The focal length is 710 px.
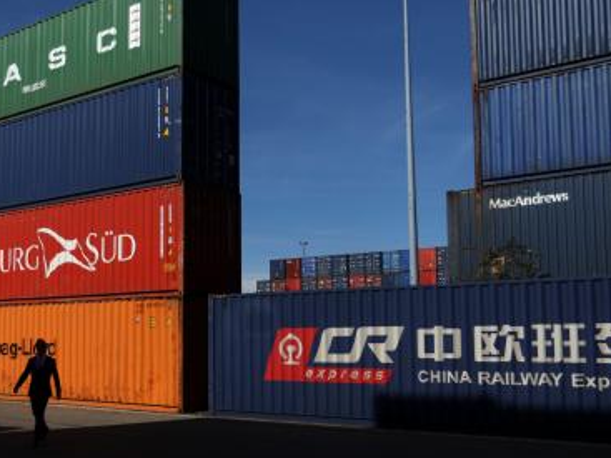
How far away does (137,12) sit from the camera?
61.6 feet

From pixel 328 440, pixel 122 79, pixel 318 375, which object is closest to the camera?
pixel 328 440

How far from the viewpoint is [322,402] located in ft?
49.5

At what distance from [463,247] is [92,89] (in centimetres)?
1067

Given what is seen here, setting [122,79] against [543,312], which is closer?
[543,312]

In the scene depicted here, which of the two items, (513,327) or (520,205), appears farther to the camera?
(520,205)

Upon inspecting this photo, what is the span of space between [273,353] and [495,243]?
6082mm

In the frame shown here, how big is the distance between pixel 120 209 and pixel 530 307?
401 inches

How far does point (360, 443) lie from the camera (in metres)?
12.1

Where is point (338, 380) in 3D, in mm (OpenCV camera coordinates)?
(695, 3195, 14957)

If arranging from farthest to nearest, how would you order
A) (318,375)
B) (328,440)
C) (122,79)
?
1. (122,79)
2. (318,375)
3. (328,440)

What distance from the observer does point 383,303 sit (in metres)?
14.8

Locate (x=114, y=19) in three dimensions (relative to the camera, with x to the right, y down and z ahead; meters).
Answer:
(-5.18, -5.67, 19.18)

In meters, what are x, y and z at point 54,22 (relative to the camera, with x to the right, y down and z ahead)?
(-7.32, -6.02, 20.49)

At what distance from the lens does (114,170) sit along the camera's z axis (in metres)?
18.4

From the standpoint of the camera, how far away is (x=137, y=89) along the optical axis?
1838cm

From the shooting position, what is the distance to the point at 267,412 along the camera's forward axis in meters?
15.8

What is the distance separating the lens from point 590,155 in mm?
16999

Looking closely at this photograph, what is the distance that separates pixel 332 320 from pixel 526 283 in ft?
13.3

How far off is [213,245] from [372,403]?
598cm

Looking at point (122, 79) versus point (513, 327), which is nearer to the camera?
point (513, 327)

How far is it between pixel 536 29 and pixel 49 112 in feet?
42.9

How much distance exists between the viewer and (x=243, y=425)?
1462 centimetres
